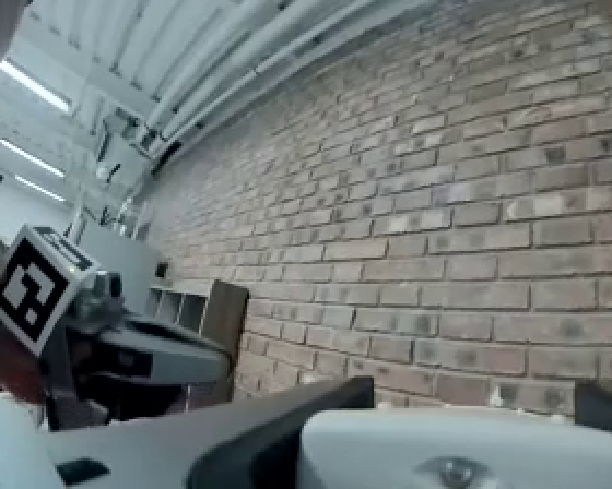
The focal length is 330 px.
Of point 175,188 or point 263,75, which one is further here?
point 175,188

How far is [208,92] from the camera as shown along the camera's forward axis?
90.70 inches

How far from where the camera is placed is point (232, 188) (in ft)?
6.08

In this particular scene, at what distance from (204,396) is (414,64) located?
51.80 inches

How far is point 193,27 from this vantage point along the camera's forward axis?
2.33 meters

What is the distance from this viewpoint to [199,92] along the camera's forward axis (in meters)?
2.37

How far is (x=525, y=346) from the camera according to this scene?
0.46m

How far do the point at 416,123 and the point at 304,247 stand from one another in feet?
1.70

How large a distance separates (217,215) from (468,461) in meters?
1.91

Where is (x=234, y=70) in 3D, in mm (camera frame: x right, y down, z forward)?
(-496, -1024, 2021)

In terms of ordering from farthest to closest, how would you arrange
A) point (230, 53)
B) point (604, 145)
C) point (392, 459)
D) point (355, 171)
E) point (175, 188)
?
1. point (175, 188)
2. point (230, 53)
3. point (355, 171)
4. point (604, 145)
5. point (392, 459)

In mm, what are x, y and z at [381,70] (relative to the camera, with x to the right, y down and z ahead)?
(239, -662, 1160)

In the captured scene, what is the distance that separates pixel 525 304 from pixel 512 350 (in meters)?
0.09

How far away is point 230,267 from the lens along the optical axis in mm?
1508

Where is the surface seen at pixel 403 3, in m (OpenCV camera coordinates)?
(0.331, -1.084, 1.244)

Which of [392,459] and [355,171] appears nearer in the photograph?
[392,459]

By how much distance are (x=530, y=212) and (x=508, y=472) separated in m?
0.60

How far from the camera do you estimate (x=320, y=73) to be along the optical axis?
1604mm

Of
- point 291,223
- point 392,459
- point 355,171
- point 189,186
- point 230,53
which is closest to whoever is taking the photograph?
point 392,459

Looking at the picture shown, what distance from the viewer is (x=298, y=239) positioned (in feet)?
3.78

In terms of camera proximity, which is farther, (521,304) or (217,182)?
(217,182)

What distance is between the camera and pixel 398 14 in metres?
1.28

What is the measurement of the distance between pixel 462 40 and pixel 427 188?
0.56 metres
